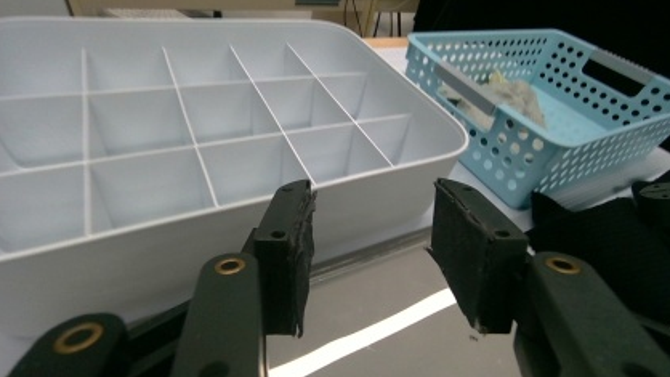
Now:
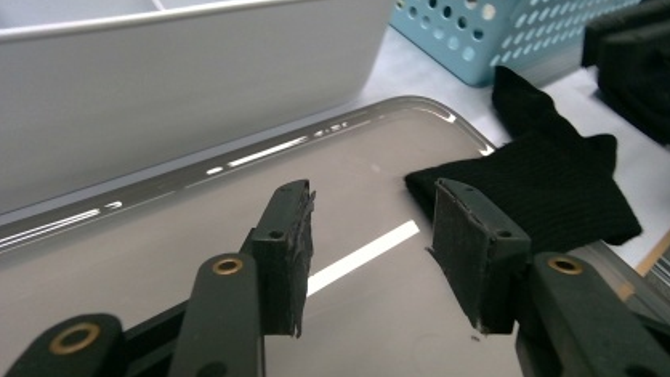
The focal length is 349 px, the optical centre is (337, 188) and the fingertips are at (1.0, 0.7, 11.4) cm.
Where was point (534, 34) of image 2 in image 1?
[567, 172]
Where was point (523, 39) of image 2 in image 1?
[557, 176]
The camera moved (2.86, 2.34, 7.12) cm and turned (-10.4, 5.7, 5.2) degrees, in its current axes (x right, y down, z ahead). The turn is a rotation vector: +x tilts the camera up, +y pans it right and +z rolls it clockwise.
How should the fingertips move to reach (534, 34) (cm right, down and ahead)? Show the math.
In image 1: (567, 172)
Lens distortion: small
Without the rotation = (567, 172) rotated by (10.4, -5.7, -5.2) degrees = (521, 91)
Parallax in y = 91 − 34 = 57 px
Pixels from centre = 91 − 188 = -97 px
Depth = (focal length × move down − pixels from centre × move ahead) ÷ parallax = (349 × 2.34 − (-97) × 7.12) ÷ 57 = (816.66 − (-690.64)) ÷ 57 = 1507.3 ÷ 57 = 26.4 cm
Right of the camera ≈ 15.0 cm
Down from the camera ≈ -11.8 cm
Offset = (right, down, depth) − fingertips = (15.0, -11.8, 26.4) − (1.0, 0.7, 11.4) = (14.0, -12.5, 15.0) cm
Would the fingertips close on that exact spot? no
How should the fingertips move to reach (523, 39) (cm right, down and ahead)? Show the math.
In image 1: (557, 176)
Lens distortion: small
Without the rotation = (557, 176) rotated by (10.4, -5.7, -5.2) degrees = (512, 96)
Parallax in y = 96 − 39 = 57 px
Pixels from centre = 96 − 188 = -92 px
Depth = (focal length × move down − pixels from centre × move ahead) ÷ parallax = (349 × 2.34 − (-92) × 7.12) ÷ 57 = (816.66 − (-655.04)) ÷ 57 = 1471.7 ÷ 57 = 25.8 cm
Right of the camera ≈ 13.9 cm
Down from the camera ≈ -11.1 cm
Offset = (right, down, depth) − fingertips = (13.9, -11.1, 25.8) − (1.0, 0.7, 11.4) = (12.9, -11.8, 14.4) cm
Would the fingertips close on that exact spot? no
